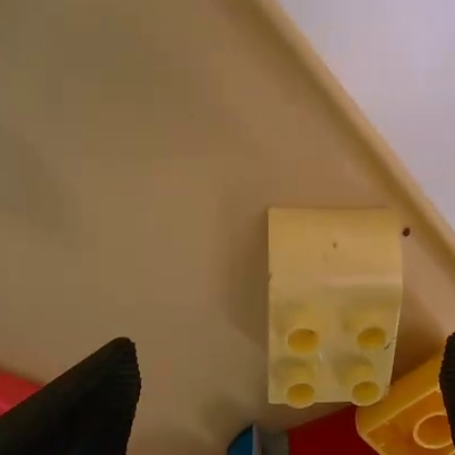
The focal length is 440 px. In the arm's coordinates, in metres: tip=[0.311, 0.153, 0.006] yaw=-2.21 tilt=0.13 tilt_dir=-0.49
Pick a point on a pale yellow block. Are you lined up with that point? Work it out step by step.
Pale yellow block: pixel (335, 309)
Spot straight below the gripper: (292, 324)
Error right in the image ~ 0.011 m
Error up in the image ~ 0.004 m
Image right, in the arm's axes = (cos(yaw), sin(yaw)) = (cos(-2.21), sin(-2.21)) = (-0.597, -0.803)
Image up, in the arm's axes = (-sin(yaw), cos(yaw)) = (0.803, -0.597)
Move = error right * image right + error up * image up = 0.011 * (-0.597, -0.803) + 0.004 * (0.803, -0.597) = (-0.003, -0.011) m
Goal = tip + move = (0.311, 0.153) + (-0.003, -0.011) = (0.308, 0.142) m
Distance to move = sqrt((-0.003)**2 + (-0.011)**2) = 0.011 m
Lined up (within 0.02 m)? 0.011 < 0.02, so yes
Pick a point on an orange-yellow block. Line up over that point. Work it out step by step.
Orange-yellow block: pixel (416, 421)
Spot straight below the gripper: (292, 324)
Error right in the image ~ 0.033 m
Error up in the image ~ -0.033 m
Image right, in the arm's axes = (cos(yaw), sin(yaw)) = (cos(-2.21), sin(-2.21)) = (-0.597, -0.803)
Image up, in the arm's axes = (-sin(yaw), cos(yaw)) = (0.803, -0.597)
Move = error right * image right + error up * image up = 0.033 * (-0.597, -0.803) + (-0.033) * (0.803, -0.597) = (-0.046, -0.007) m
Goal = tip + move = (0.311, 0.153) + (-0.046, -0.007) = (0.265, 0.146) m
Distance to move = sqrt((-0.046)**2 + (-0.007)**2) = 0.047 m
Lined up already (within 0.02 m)? 0.047 >= 0.02, so no
